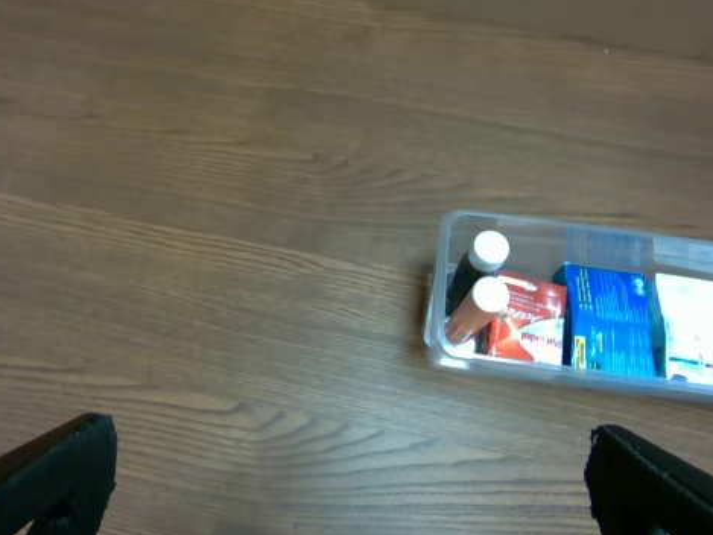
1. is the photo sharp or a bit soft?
it's a bit soft, so the small print on the boxes is hard to read.
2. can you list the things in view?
a clear bin, two bottles with white caps, a red box, a blue box, a white box, a wood-grain surface and two dark gripper fingers.
3. The point at (199, 433): less than 100 cm from camera? Return JSON.
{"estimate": true}
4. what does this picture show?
a clear plastic bin holding small boxes and two white-capped bottles sits on a brown wood-grain surface, with dark gripper fingers at the bottom corners.
5. the point at (608, 303) or the point at (701, 212) nearer to camera
Return JSON.
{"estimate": "point at (608, 303)"}
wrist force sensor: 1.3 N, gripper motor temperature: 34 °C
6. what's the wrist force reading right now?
the wrist force sensor reads 1.3 N.
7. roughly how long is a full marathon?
about 42 kilometres
8. How far back from the lens is the container seen at (441, 336)? Answer in cm. Return JSON.
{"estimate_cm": 38.9}
9. Estimate how far from the lens the point at (286, 181) is. Answer in cm. Return JSON.
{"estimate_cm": 55.0}
